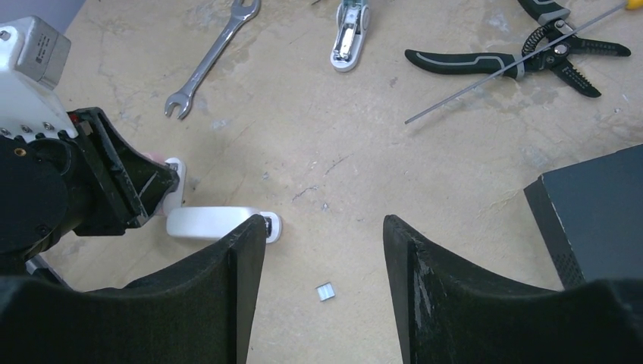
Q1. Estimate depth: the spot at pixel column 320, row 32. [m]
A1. 0.352 meters

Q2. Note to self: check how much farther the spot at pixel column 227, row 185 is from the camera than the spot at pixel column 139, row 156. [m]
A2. 0.061 meters

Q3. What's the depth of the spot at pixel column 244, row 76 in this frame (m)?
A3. 0.367 meters

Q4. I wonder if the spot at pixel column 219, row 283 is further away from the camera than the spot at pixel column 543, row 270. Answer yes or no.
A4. no

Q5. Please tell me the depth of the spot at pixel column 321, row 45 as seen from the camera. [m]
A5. 0.348 meters

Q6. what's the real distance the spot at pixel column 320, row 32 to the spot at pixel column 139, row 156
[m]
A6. 0.220 meters

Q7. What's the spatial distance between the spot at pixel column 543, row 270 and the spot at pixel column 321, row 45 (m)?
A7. 0.291 meters

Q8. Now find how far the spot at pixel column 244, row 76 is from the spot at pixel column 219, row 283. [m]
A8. 0.324 meters

